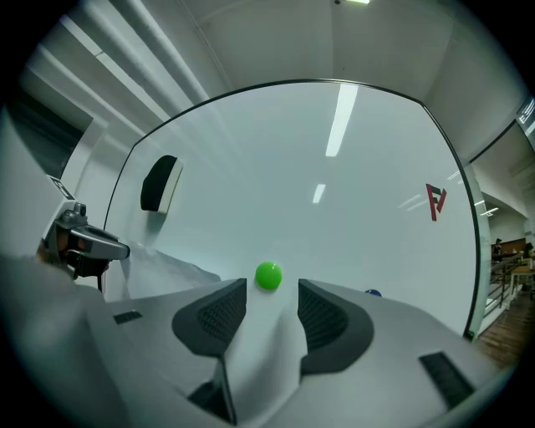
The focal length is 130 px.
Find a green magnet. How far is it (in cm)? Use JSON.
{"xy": [267, 275], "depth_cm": 12.9}
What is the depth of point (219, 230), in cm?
16.4
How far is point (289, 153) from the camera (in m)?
0.170
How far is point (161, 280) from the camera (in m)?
0.168
